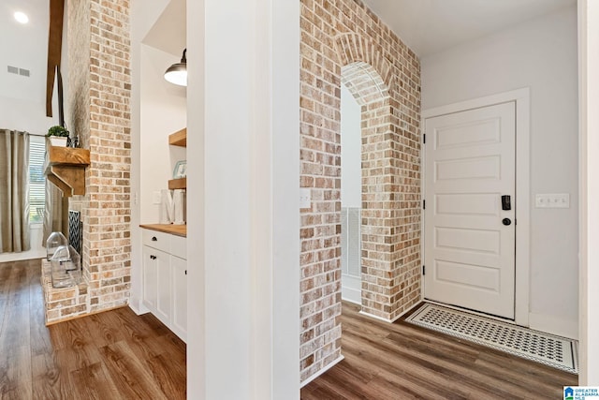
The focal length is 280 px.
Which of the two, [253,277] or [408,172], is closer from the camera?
[253,277]

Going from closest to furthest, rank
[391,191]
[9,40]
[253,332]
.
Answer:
[253,332]
[391,191]
[9,40]

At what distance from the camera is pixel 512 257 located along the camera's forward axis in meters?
2.55

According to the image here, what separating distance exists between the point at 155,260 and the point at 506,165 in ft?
10.5

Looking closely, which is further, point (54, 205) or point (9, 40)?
point (54, 205)

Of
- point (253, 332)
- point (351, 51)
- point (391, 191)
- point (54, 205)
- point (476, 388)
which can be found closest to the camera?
point (253, 332)

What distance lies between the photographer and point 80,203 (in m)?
2.89

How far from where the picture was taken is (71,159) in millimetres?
2510

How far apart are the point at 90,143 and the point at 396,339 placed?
10.5 ft

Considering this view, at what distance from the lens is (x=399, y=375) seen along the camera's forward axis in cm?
179

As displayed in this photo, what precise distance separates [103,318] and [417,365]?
2.61m

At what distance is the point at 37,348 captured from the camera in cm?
199

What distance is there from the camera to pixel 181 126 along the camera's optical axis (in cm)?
286

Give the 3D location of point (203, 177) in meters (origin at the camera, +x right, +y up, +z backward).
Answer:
(-0.37, 0.09, -1.06)

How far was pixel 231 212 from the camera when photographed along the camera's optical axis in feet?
3.68

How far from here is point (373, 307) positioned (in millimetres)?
2648

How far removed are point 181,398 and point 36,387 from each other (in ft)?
2.77

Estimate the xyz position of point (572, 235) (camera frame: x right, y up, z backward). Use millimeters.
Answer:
(2220, -289, -2266)

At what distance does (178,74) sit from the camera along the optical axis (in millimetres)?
2221

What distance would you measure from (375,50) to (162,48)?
1.99 m

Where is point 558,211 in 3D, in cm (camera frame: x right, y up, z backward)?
(217, -9, -233)

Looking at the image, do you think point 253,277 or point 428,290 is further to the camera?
point 428,290

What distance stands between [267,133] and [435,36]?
98.6 inches
